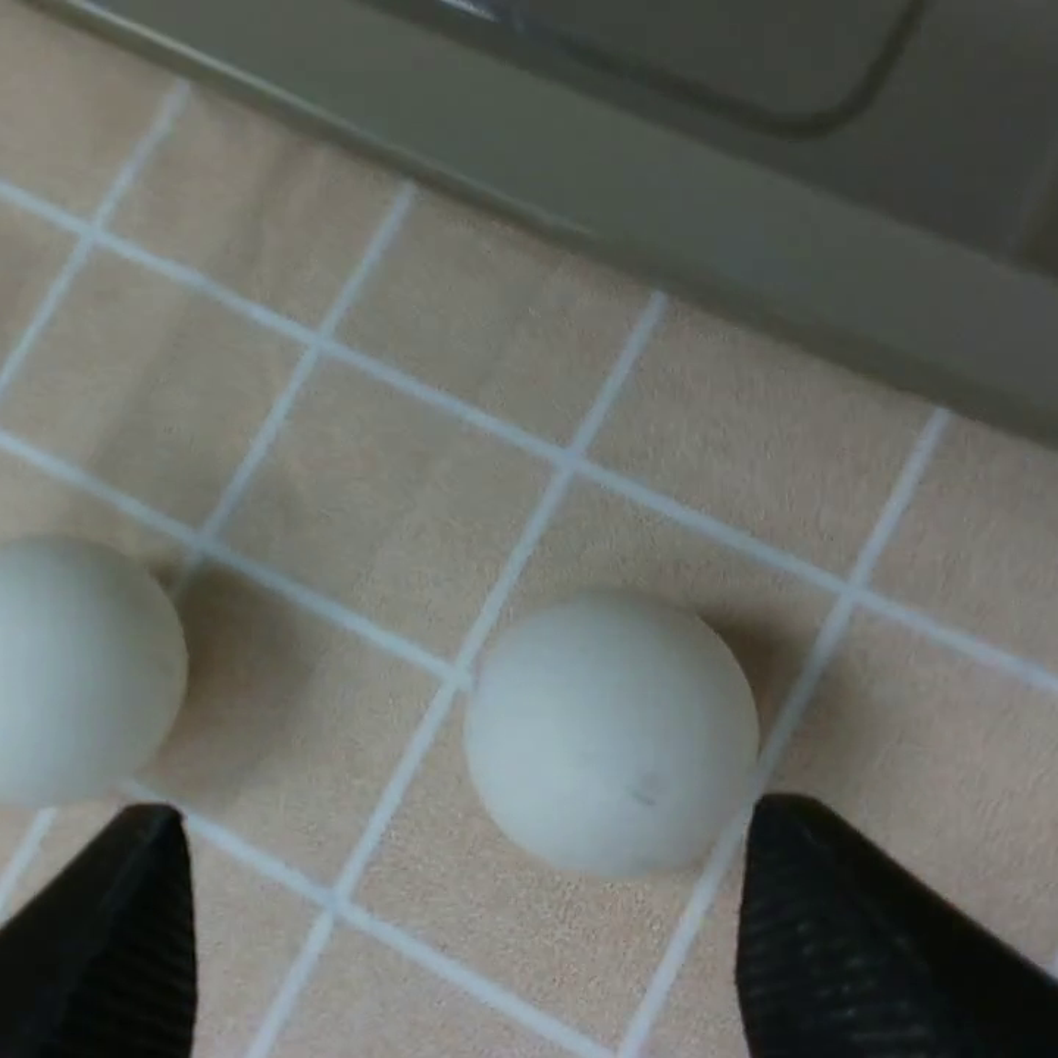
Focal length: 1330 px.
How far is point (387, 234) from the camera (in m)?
0.230
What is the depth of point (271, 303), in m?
0.230
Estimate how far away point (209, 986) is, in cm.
20.5
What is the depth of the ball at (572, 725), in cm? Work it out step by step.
Physical size ≈ 3.8 cm
Opposite edges: (468, 702), (752, 765)
Size in the image = √((752 − 468)² + (765 − 702)²) = 291 px
Distance from the camera = focal length × physical size / size in the image = 1330 × 3.8 / 291 = 17.4 cm
